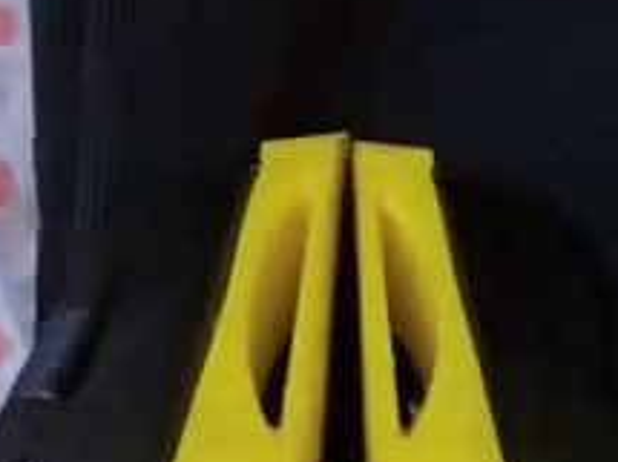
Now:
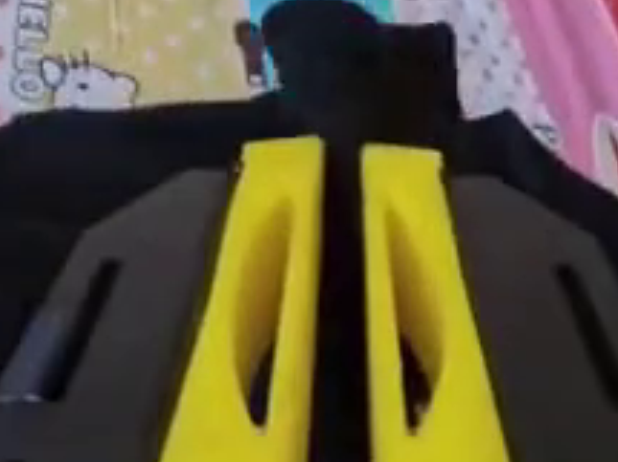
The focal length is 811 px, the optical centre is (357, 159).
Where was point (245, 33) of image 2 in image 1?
out of view
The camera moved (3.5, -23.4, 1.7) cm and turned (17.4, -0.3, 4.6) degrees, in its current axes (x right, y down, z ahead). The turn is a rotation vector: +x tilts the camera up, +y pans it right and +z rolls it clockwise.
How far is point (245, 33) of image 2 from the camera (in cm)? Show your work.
Same point in image 1: out of view, so can't triangulate
Estimated depth ≈ 44.0 cm
